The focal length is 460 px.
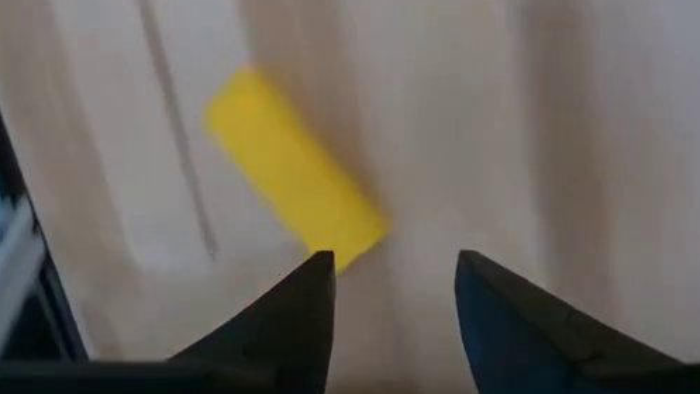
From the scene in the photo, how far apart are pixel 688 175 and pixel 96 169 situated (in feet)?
0.797

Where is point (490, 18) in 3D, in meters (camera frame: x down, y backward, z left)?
(-0.055, -0.140, -0.044)

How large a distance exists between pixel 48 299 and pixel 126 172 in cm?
8.2

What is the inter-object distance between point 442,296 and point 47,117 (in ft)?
0.688

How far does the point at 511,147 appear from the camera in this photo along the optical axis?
0.148 metres

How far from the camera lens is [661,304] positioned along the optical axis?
14.4 cm

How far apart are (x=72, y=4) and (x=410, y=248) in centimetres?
18.2

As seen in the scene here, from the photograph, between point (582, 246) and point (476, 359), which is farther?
point (582, 246)

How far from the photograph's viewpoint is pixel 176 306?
230 millimetres

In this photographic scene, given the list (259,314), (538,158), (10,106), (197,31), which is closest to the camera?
(259,314)

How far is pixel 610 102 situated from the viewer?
0.441ft

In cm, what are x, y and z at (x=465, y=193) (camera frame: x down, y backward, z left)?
(-0.1, -15.9, -4.0)

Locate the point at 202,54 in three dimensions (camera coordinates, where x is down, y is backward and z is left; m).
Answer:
(-0.057, -0.184, 0.059)

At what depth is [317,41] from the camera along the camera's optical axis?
0.164 metres

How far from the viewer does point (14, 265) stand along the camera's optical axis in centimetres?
22.0

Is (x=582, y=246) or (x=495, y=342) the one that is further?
(x=582, y=246)

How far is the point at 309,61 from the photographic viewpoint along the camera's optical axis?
16.7 centimetres

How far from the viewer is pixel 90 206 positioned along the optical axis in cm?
23.4

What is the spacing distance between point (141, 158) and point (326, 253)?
0.475 feet

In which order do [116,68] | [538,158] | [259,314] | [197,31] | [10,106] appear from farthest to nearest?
[10,106]
[116,68]
[197,31]
[538,158]
[259,314]

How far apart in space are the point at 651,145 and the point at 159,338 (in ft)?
0.776

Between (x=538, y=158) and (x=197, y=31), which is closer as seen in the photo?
(x=538, y=158)

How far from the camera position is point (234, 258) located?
20.7 centimetres
